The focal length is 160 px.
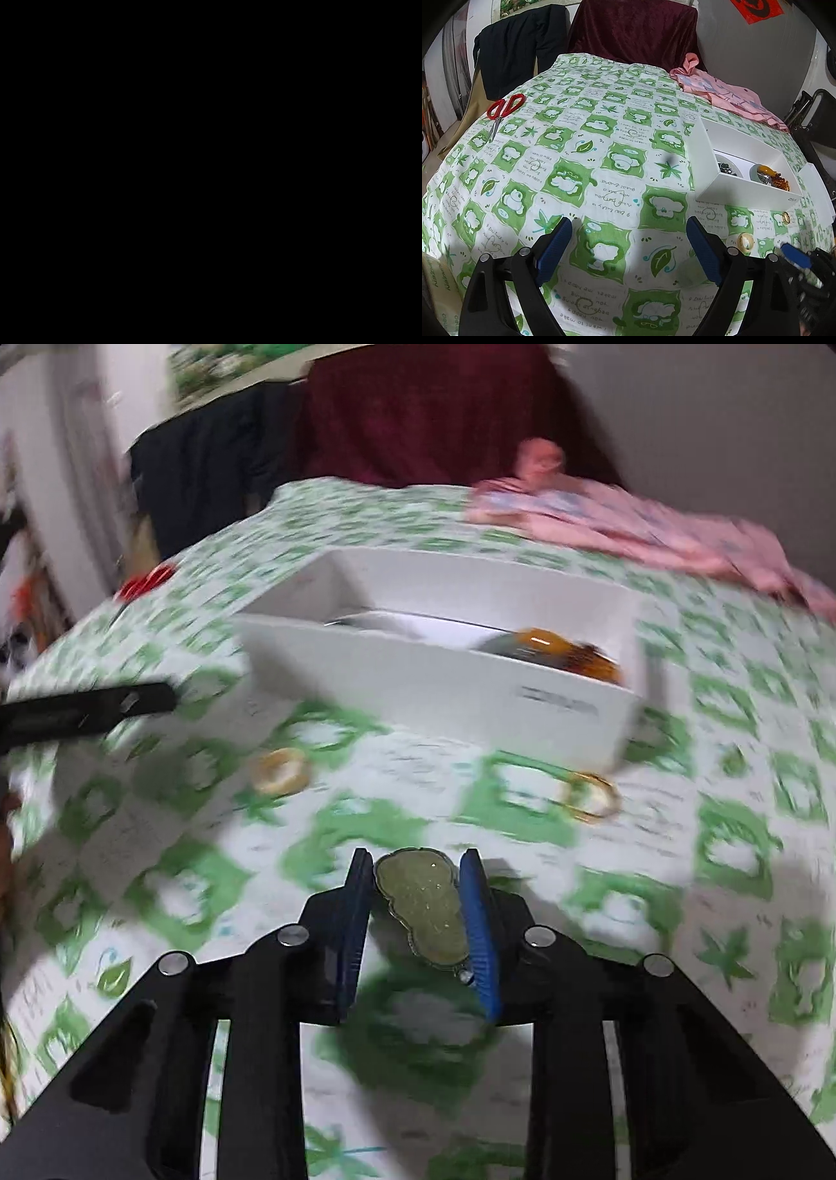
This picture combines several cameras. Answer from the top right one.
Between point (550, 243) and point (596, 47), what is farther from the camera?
point (596, 47)

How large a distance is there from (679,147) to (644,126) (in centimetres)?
5.7

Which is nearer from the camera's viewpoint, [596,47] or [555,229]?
[555,229]

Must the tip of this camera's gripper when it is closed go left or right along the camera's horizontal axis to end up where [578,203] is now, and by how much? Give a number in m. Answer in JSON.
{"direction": "left", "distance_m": 0.044}

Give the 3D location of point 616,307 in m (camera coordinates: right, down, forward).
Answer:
(-0.009, 0.093, 0.085)

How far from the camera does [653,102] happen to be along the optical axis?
0.270 m

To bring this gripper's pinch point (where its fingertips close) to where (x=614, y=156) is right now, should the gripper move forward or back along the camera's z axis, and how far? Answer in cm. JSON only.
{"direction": "forward", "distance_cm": 4.1}

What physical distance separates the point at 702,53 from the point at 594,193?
0.792 m

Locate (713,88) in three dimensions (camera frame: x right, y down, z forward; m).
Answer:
(0.255, -0.263, 0.379)

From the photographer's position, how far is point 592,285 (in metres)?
0.093

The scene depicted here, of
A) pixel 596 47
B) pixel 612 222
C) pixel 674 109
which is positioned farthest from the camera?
pixel 596 47

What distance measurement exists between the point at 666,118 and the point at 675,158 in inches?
3.56

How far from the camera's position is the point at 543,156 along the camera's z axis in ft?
0.520

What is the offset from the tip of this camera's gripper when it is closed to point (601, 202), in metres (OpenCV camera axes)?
(-0.024, -0.012, 0.006)

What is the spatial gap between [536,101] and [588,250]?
0.901 ft

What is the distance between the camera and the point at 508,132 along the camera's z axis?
177 mm

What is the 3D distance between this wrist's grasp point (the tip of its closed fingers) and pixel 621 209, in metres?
0.010

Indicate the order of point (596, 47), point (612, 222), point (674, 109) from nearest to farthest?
point (612, 222) < point (674, 109) < point (596, 47)

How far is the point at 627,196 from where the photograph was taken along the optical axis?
0.144 meters

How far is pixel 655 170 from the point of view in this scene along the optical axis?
0.548ft

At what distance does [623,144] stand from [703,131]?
0.094 m

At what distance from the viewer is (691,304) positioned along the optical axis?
0.291 feet

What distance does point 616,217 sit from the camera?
0.130 meters

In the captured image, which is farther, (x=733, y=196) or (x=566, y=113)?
(x=566, y=113)

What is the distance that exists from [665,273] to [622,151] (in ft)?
0.434

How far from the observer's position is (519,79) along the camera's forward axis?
1.694 feet

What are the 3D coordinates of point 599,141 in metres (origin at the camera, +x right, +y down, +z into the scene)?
(-0.037, -0.041, 0.183)
